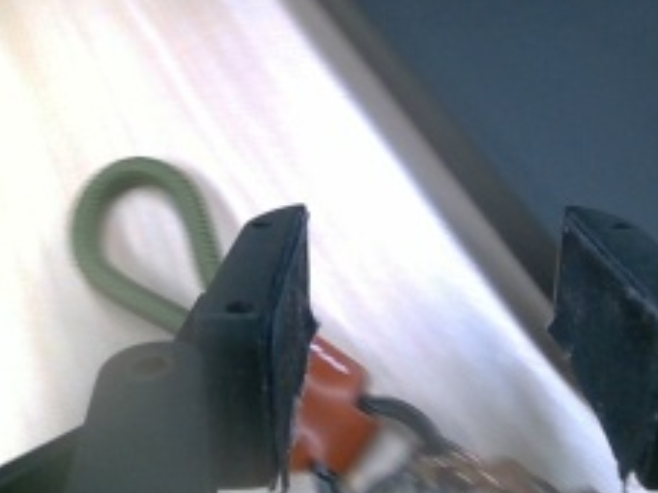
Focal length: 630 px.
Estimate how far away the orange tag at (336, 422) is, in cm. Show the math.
Actual size ≈ 2.4 cm
Endpoints: (328, 468), (348, 357)
Size in the image = √((348 - 328)² + (468 - 357)²) = 113 px
Distance from the camera = focal length × actual size / size in the image = 630 × 2.4 / 113 = 13.4 cm
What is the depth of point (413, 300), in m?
0.148
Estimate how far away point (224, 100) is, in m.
0.184
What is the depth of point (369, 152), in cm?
16.9
